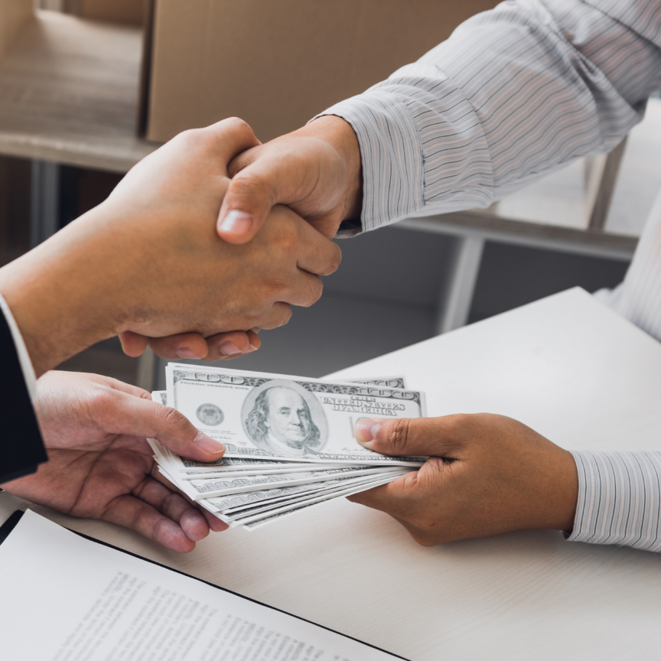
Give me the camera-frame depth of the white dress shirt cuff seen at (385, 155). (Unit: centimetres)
Roughly 65.5 cm from the viewpoint.

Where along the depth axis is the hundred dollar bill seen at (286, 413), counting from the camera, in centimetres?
I'd say 60.7 cm.

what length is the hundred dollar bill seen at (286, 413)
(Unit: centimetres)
About 15.9 cm, I think.

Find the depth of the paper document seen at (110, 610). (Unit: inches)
The camera is 18.9 in from the paper document seen at (110, 610).

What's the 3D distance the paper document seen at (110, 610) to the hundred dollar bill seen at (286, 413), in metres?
About 0.183 m, straight-line.

